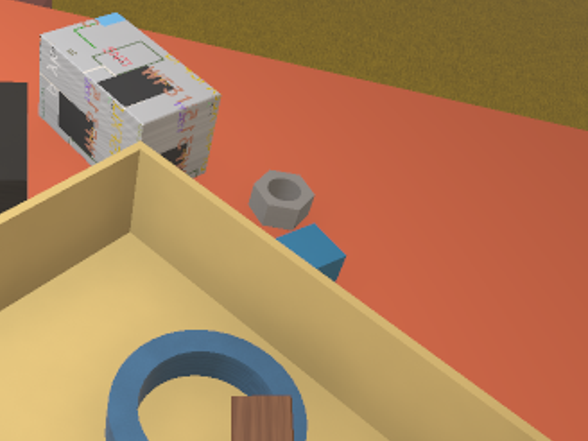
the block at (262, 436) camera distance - 37.1 cm
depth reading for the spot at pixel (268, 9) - 241.5 cm
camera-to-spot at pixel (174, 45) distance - 71.1 cm
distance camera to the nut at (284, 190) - 58.4 cm
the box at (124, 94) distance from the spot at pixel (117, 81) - 1.5 cm
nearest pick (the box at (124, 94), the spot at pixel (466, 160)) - the box at (124, 94)
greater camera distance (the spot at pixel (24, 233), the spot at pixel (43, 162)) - the spot at pixel (43, 162)
